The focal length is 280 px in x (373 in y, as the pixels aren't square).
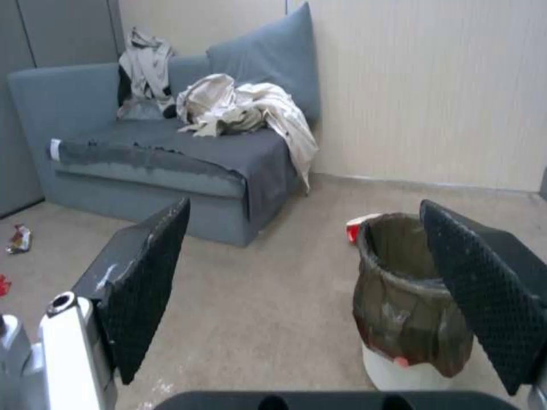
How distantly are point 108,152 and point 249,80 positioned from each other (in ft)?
2.462

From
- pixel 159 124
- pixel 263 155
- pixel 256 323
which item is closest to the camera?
pixel 256 323

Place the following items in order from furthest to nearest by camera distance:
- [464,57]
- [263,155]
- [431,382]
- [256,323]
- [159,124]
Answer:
[159,124] → [464,57] → [263,155] → [256,323] → [431,382]

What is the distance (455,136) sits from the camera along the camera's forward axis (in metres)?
1.423

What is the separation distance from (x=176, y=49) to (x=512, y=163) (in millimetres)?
1974

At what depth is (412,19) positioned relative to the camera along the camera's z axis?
1337 millimetres

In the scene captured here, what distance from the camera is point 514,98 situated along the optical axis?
129.9 cm

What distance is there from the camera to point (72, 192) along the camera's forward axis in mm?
1482

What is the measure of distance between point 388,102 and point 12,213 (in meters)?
2.102

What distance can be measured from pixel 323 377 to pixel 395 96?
3.964ft

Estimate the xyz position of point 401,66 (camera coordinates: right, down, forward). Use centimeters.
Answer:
(64.5, -54.7, 140.9)

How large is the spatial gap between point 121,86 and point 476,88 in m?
2.034

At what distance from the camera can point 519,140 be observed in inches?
52.77

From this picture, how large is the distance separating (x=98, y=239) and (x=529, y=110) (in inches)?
79.41

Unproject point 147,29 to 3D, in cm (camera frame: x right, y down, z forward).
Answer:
(-85.2, -91.5, 187.3)

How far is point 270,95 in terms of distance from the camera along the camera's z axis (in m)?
1.403

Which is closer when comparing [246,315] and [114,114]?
[246,315]

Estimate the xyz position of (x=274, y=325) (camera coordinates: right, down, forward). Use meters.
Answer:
(0.003, 0.246, 0.797)

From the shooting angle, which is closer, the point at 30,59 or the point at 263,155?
the point at 263,155

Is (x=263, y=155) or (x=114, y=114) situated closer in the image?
(x=263, y=155)

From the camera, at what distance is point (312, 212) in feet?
4.368

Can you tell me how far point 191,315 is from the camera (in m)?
0.838

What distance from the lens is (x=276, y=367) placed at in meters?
0.685
